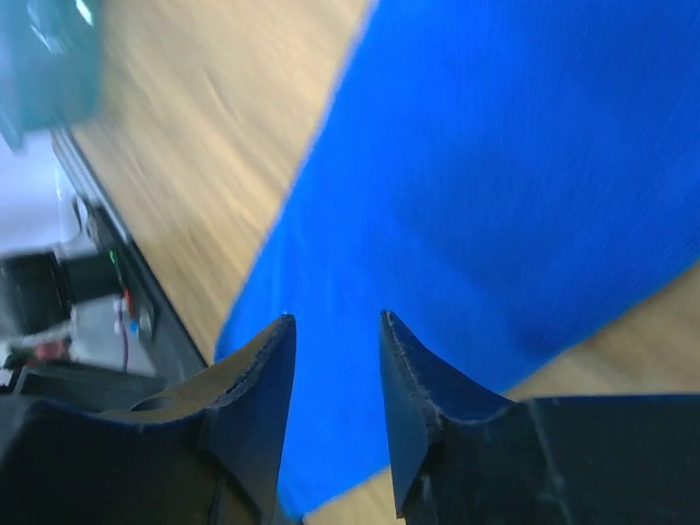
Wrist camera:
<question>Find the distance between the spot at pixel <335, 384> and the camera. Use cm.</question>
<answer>Somewhere near 26.4 cm.</answer>
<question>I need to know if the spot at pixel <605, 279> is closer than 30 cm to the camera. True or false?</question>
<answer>true</answer>
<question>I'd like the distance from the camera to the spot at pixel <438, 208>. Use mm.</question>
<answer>Approximately 176 mm.</answer>
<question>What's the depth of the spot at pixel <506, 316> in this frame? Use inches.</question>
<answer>The camera is 6.5 in from the spot at pixel <506, 316>.</answer>
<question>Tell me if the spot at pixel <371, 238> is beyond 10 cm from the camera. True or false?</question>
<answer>true</answer>
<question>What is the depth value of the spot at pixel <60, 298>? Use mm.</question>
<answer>Estimated at 458 mm.</answer>
